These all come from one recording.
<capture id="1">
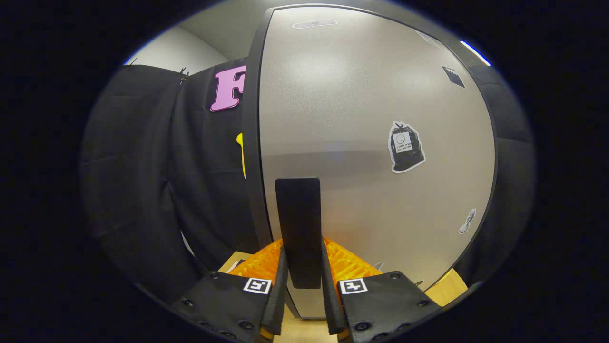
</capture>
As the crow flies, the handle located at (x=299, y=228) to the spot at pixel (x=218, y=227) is 79.3 centimetres.
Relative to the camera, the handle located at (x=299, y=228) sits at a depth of 10.1 centimetres.
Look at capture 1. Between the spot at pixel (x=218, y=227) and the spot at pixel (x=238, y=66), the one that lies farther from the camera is the spot at pixel (x=218, y=227).
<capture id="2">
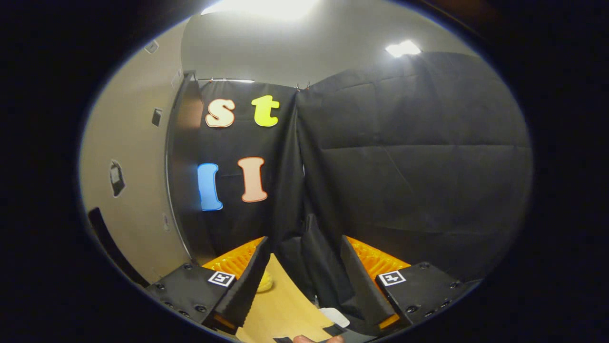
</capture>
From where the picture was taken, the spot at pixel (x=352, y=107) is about 63.1 centimetres away.
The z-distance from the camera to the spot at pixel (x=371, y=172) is 57.0 centimetres.
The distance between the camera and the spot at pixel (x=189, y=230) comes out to 29.7 centimetres.
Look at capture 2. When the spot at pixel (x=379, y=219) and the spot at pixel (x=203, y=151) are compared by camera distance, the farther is the spot at pixel (x=203, y=151).
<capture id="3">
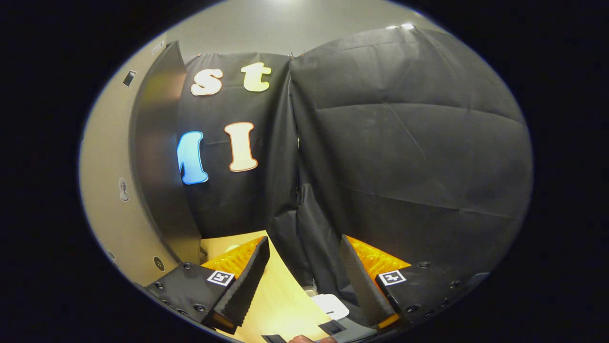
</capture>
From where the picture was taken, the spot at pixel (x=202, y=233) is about 66.2 centimetres away.
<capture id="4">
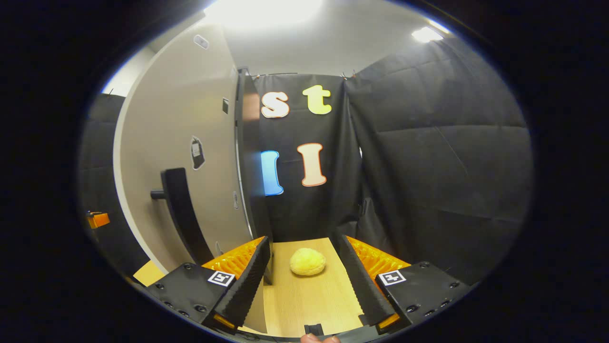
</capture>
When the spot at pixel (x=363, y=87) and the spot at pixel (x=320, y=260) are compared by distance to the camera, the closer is the spot at pixel (x=320, y=260).
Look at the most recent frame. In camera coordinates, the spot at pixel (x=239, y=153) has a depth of 32.9 centimetres.
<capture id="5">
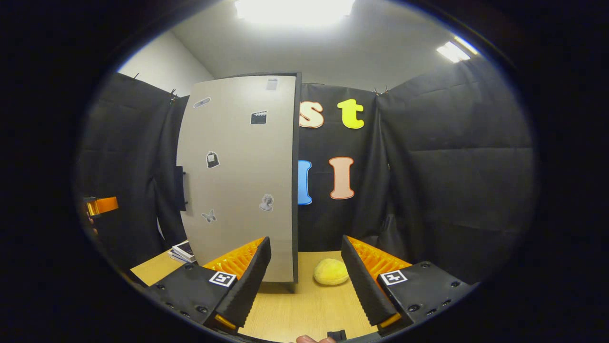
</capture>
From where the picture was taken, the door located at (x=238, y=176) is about 33.8 centimetres away.
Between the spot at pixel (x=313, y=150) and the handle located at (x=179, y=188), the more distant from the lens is the spot at pixel (x=313, y=150).
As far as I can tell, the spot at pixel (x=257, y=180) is 34.3 centimetres from the camera.
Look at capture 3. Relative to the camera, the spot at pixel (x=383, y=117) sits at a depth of 43.0 centimetres.
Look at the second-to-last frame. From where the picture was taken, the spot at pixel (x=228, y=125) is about 27.4 centimetres away.
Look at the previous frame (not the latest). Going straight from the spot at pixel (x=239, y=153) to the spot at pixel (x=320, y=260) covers 55.5 centimetres.
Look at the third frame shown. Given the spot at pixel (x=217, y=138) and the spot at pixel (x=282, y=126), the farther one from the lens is the spot at pixel (x=282, y=126).
